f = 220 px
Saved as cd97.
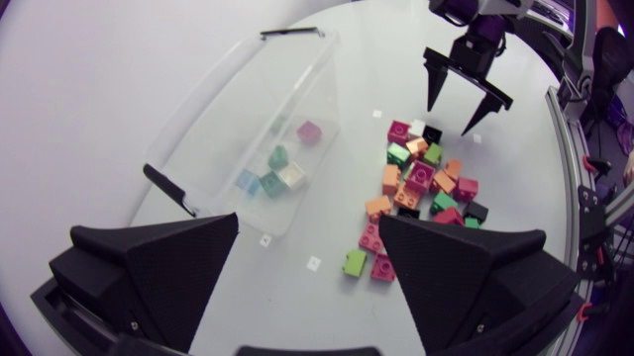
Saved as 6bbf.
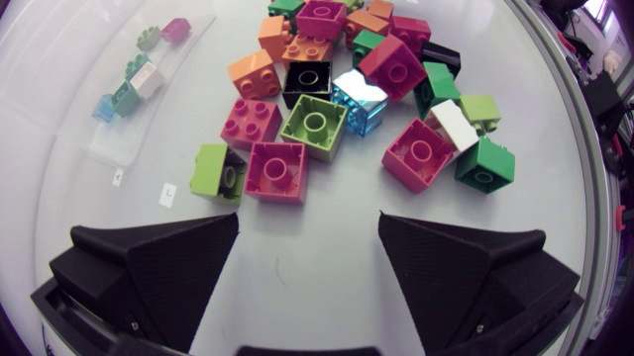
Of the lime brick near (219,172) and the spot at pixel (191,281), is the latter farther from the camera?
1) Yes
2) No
2) No
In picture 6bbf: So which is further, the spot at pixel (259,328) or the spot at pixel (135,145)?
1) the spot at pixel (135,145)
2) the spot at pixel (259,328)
1) the spot at pixel (135,145)
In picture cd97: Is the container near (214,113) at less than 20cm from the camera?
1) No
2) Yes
1) No
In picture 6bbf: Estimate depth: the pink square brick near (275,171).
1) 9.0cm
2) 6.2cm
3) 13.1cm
3) 13.1cm
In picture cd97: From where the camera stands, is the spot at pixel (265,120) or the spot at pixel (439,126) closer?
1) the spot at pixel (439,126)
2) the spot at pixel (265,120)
1) the spot at pixel (439,126)
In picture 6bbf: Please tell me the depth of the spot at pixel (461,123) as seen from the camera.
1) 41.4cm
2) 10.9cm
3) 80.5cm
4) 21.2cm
2) 10.9cm
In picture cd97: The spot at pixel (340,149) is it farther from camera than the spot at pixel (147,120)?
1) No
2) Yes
1) No
